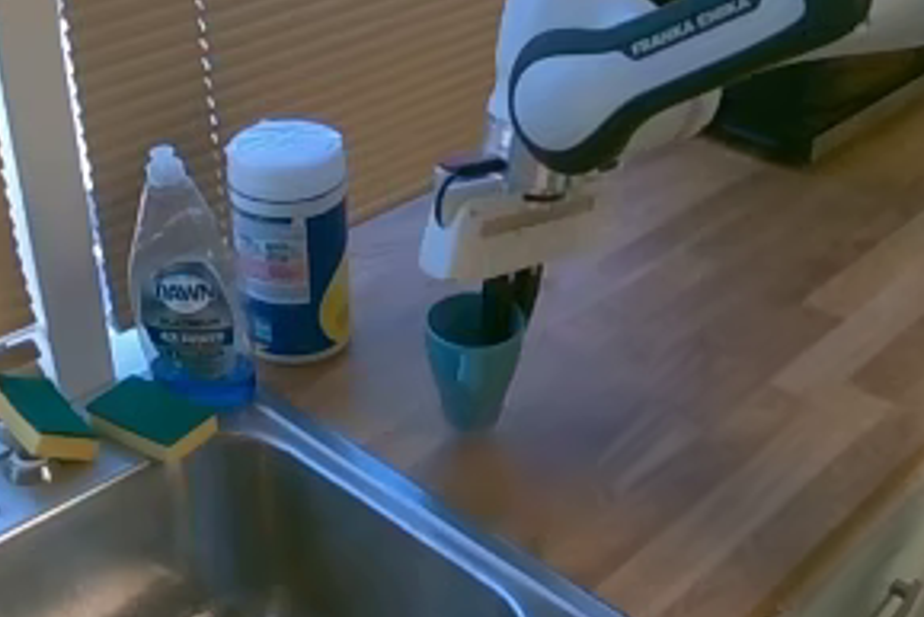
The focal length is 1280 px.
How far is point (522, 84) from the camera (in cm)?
86.7
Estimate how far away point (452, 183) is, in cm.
97.5
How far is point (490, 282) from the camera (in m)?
1.064
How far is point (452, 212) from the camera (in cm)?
97.7
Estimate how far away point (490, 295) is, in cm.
107.0
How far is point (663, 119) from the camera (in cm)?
88.7
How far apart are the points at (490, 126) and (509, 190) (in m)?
0.052
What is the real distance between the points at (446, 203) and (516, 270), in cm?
11.4
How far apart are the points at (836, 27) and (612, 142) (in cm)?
15.9
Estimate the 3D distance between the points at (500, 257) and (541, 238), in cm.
4.9
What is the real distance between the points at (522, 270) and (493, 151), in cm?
11.5
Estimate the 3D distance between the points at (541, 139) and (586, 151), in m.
0.032
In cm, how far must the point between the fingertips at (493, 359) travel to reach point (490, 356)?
1.1
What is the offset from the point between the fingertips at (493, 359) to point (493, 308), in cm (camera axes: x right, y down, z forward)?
-0.3, -4.5, -3.6
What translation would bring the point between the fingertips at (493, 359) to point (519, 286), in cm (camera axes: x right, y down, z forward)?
1.8, -6.4, -3.7
